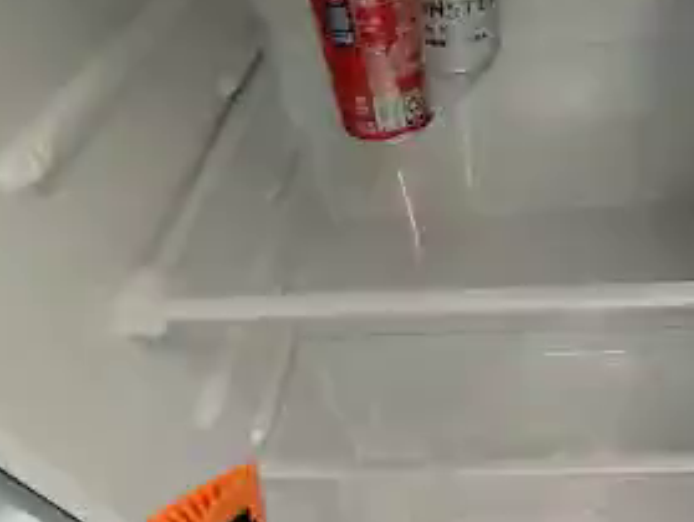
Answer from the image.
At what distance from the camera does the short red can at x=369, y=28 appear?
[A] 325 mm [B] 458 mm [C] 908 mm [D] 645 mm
A

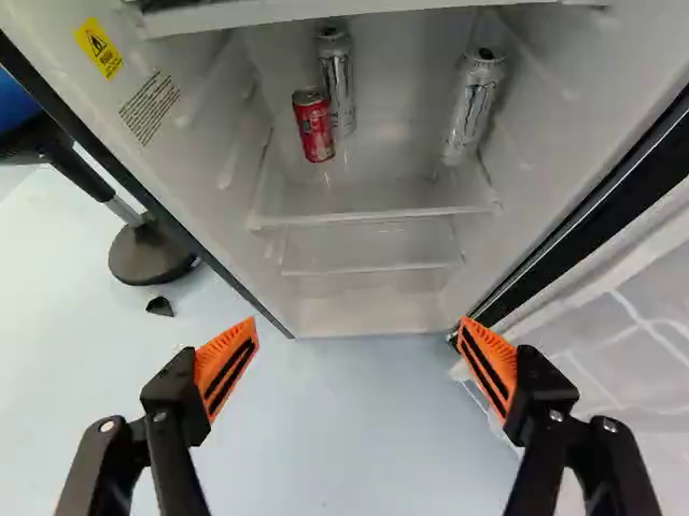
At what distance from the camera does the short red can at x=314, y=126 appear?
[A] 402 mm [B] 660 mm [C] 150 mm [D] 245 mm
A

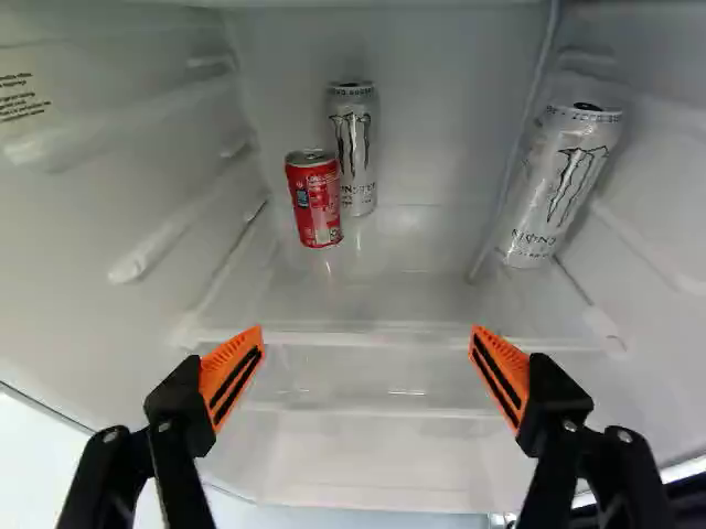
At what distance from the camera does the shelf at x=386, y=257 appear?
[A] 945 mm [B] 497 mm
B

